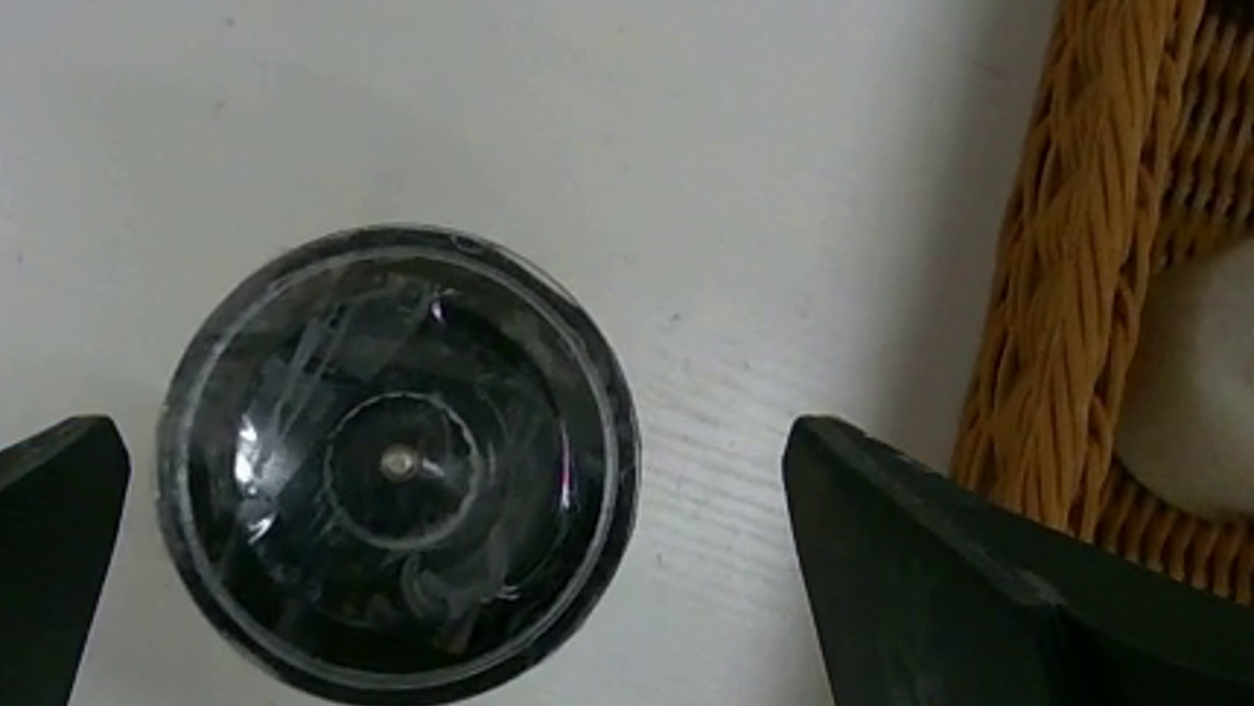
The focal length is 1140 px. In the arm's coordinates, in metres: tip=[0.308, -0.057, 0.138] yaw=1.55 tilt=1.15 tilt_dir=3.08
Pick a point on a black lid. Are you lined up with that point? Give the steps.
Black lid: at (400, 427)
Going straight down, the gripper lands at: (450, 446)
Error right in the image ≈ -0.006 m
Error up in the image ≈ 0.002 m
Image right, in the arm's axes = (cos(yaw), sin(yaw)) = (cos(1.55), sin(1.55)) = (0.021, 1.000)
Image up, in the arm's axes = (-sin(yaw), cos(yaw)) = (-1.000, 0.021)
Move = error right · image right + error up · image up = -0.006 · (0.021, 1.000) + 0.002 · (-1.000, 0.021) = (-0.002, -0.006) m
New position = tip + move = (0.308, -0.057) + (-0.002, -0.006) = (0.306, -0.063) m
Length of the move = √((-0.002)² + (-0.006)²) = 0.006 m
Lined up (within 0.02 m)? 0.006 < 0.02, so yes
